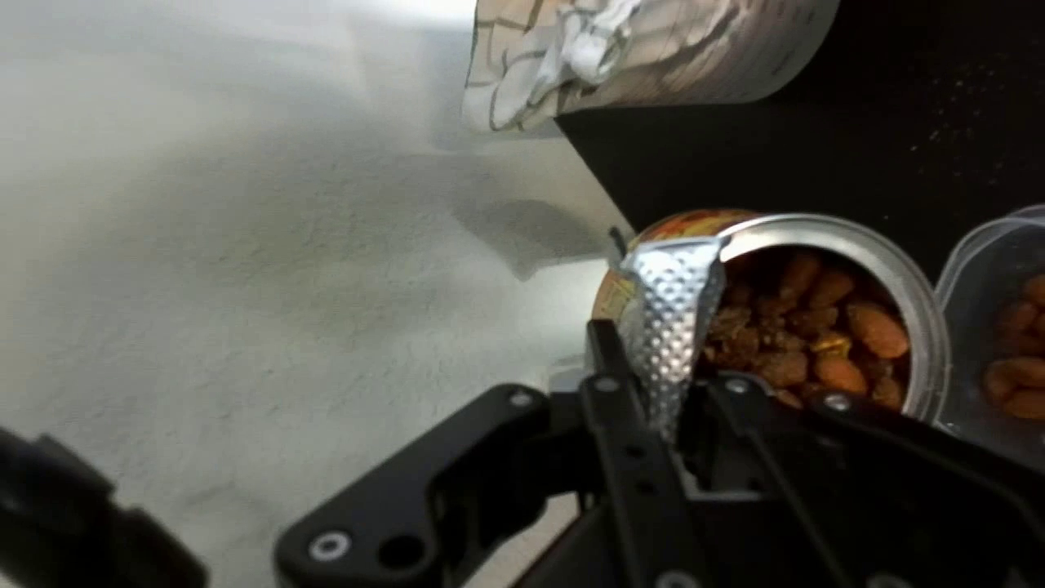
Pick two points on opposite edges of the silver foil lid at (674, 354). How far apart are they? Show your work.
Actual size ≈ 4.6 cm
Edges: (672, 240), (676, 429)
Apparent size = √((676 − 672)² + (429 − 240)²) = 189 px
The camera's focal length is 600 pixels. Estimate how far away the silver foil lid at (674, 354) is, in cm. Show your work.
Distance from the camera = focal length × actual size ÷ apparent size = 600 × 4.6 ÷ 189 = 14.6 cm
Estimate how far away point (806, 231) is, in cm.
16.0
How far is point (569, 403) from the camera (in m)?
0.13
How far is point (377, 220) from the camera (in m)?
0.40
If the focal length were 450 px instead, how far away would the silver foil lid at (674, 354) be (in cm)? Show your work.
Distance from the camera = focal length × actual size ÷ apparent size = 450 × 4.6 ÷ 189 = 11.0 cm
